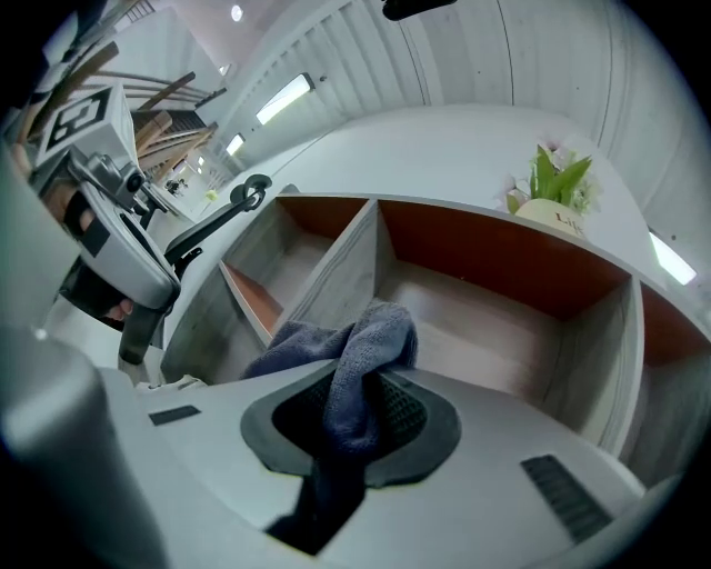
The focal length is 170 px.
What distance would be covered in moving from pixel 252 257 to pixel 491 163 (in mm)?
707

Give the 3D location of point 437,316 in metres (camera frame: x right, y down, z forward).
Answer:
(0.120, 0.054, 0.233)

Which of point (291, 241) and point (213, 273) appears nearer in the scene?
point (213, 273)

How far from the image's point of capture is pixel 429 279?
0.266m

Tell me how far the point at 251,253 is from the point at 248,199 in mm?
331

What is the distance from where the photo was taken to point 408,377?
79 millimetres

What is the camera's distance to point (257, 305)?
22.7 centimetres

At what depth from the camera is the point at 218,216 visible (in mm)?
508

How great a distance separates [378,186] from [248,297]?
45.1 centimetres

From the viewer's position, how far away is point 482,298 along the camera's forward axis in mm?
216

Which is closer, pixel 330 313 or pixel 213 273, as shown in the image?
pixel 330 313

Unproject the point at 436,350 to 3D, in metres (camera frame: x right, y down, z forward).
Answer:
(0.111, 0.098, 0.211)

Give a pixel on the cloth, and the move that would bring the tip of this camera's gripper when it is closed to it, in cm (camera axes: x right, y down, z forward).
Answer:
[358, 353], offset (0.8, -1.3, -1.9)

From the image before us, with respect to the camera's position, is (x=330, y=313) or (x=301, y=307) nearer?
(x=301, y=307)

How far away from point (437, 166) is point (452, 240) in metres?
0.394

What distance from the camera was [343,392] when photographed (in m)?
0.083

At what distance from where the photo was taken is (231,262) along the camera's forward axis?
1.153 feet

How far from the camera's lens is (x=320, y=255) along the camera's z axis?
398mm
